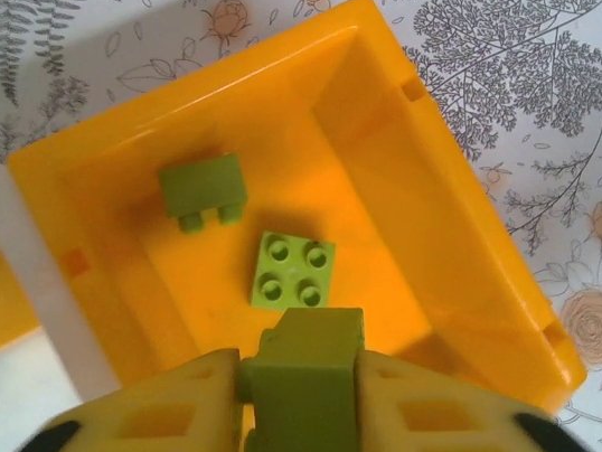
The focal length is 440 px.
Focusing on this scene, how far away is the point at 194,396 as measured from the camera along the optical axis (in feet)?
0.236

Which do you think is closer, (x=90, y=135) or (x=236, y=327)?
(x=90, y=135)

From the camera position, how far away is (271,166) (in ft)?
0.662

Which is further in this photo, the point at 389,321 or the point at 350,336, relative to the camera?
the point at 389,321

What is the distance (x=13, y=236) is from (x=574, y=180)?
0.829ft

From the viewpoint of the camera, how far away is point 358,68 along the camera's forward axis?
0.147 meters

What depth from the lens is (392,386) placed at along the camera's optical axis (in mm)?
74

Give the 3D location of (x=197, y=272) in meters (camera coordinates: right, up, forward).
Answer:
(-0.046, -0.020, 0.192)

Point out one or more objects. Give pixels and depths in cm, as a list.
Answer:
- light green plastic brick [312, 350]: 8.4 cm
- orange rectangular plastic bin [474, 278]: 15.4 cm

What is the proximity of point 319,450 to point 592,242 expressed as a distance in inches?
8.43

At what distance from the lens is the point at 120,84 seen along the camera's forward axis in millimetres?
196

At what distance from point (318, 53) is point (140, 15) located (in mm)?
110

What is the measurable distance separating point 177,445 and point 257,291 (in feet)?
0.389

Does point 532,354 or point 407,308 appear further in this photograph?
point 407,308

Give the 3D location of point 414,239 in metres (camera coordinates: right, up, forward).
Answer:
(0.047, -0.006, 0.181)

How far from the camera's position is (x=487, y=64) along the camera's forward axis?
0.228 m

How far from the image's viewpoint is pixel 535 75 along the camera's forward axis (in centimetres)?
23.2

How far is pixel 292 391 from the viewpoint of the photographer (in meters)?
0.079
